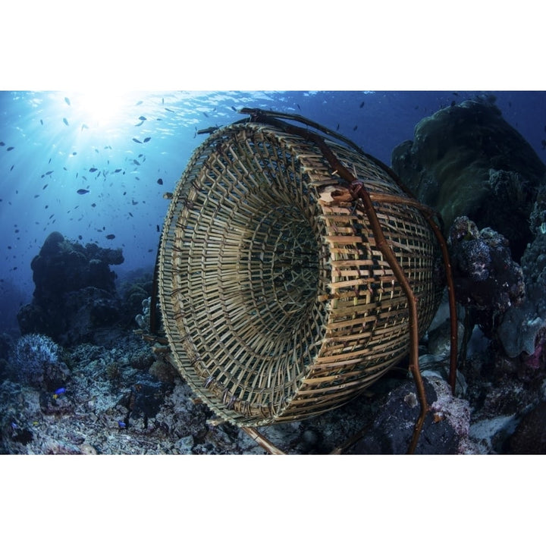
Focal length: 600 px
Relative to the camera, the dark rock formation located at (484, 272) sits at a depth of 2.33 m.
